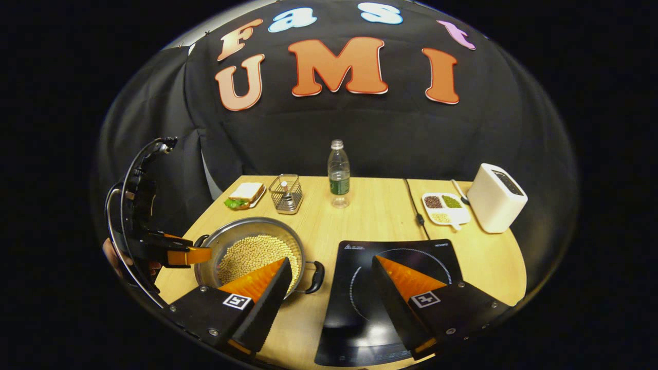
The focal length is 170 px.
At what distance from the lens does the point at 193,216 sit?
0.796m

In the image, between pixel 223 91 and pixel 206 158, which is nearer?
pixel 223 91

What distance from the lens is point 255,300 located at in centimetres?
7.0

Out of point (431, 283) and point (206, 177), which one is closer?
point (431, 283)

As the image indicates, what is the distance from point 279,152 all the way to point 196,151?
42.0 centimetres

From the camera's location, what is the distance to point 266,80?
454 mm

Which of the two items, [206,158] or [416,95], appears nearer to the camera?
[416,95]

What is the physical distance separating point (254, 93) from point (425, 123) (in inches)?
25.55

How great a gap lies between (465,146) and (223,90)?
101.4cm

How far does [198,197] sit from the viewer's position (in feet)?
2.348

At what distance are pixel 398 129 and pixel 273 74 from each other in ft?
1.719

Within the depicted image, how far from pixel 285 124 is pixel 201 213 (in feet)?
2.662

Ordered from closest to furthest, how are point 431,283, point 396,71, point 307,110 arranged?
point 431,283
point 396,71
point 307,110

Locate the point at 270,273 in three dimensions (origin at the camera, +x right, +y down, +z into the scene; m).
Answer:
(-0.047, 0.076, 0.109)

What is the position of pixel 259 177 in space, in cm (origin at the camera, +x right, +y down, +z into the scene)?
(-33.2, -6.3, 72.4)

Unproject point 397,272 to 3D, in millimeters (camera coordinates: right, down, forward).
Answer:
(54, 75, 108)

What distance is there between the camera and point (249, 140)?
0.600 meters

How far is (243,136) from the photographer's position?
1.909ft

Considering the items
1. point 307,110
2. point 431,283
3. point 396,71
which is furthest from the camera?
point 307,110

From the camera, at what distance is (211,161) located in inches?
24.56

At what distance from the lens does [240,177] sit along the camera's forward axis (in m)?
0.723

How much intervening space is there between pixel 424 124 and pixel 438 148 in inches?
5.07

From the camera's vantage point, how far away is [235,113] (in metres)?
0.512
